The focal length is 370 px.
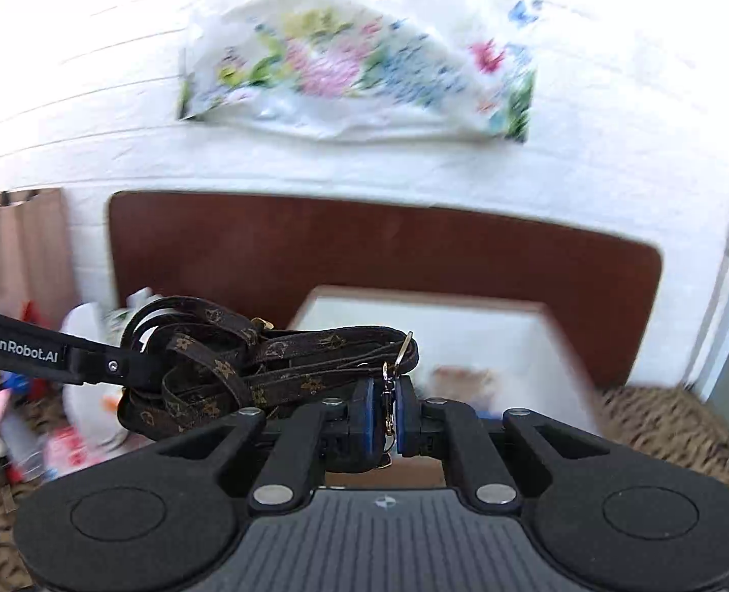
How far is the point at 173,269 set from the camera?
51.8cm

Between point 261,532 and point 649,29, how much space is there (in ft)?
2.29

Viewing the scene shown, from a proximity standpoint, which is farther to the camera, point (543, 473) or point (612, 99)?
point (612, 99)

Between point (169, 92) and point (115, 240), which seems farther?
point (115, 240)

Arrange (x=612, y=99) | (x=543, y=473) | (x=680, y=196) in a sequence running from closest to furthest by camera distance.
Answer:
1. (x=543, y=473)
2. (x=612, y=99)
3. (x=680, y=196)

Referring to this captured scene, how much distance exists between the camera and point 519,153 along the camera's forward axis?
1.466 feet

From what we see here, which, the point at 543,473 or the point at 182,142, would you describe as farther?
the point at 182,142

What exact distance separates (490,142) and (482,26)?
156 millimetres

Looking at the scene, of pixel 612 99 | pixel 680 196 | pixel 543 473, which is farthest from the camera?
pixel 680 196

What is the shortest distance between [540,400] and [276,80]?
1.714 feet

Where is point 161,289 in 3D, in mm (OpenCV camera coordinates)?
(-318, -10, 533)

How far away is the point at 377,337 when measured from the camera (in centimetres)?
14.8

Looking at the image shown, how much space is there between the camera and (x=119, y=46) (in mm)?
409

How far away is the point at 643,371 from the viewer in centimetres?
55.2

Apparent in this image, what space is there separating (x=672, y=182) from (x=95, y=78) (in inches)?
37.30

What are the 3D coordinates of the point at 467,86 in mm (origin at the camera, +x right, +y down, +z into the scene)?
(111, -232, 363)

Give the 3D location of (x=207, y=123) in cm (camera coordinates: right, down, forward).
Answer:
(-22.1, -23.8, 45.4)

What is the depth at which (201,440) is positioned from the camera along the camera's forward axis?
0.07 meters

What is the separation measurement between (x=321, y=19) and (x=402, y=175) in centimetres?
22.6

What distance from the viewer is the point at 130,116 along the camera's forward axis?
0.45 m

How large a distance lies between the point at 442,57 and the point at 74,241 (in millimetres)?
656

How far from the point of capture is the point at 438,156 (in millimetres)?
458

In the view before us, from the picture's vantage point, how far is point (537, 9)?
12.98 inches
